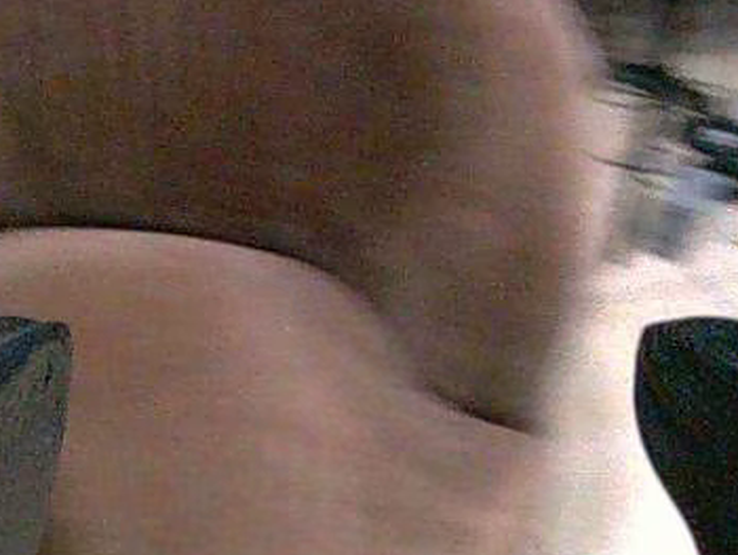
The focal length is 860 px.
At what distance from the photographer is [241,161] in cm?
85.9

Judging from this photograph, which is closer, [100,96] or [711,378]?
[711,378]

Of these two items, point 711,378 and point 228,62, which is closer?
point 711,378

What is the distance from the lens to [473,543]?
635 mm

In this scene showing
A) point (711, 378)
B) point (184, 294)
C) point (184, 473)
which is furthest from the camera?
point (184, 294)

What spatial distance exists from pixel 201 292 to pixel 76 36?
0.29m

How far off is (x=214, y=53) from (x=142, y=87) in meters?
0.08

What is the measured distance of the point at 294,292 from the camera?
83.3 centimetres

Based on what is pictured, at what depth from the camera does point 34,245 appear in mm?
859

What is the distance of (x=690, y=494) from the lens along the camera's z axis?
0.322 feet

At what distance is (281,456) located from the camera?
2.111 feet

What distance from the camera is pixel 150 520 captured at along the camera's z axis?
0.59m

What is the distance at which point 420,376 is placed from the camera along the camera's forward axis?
2.456ft

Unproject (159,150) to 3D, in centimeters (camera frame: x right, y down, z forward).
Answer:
(-21.8, -12.9, 86.5)

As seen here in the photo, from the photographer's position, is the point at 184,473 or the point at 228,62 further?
the point at 228,62

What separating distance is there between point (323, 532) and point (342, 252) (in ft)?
1.03

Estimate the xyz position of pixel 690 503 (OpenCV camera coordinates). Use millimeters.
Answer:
(35, 25, 98)

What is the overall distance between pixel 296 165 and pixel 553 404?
334mm

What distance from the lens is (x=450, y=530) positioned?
63.5cm

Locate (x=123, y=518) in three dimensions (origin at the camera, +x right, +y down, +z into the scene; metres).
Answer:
(-0.173, 0.169, 0.586)

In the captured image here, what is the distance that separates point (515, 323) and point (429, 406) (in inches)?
4.60

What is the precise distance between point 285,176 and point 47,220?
0.889 feet

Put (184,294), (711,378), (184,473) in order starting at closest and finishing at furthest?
(711,378), (184,473), (184,294)
